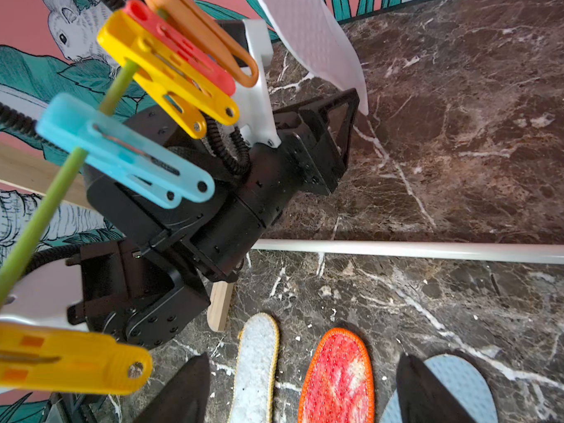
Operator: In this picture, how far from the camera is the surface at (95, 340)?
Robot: 8.9 cm
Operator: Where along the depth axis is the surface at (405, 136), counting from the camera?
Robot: 31.2 cm
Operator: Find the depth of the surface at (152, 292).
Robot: 17.5 cm
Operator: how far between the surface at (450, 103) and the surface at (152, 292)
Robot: 32.8 cm
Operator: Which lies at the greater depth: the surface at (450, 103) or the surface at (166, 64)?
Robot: The surface at (450, 103)
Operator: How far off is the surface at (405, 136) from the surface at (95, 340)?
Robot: 32.3 cm
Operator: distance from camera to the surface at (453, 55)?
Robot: 30.5 cm
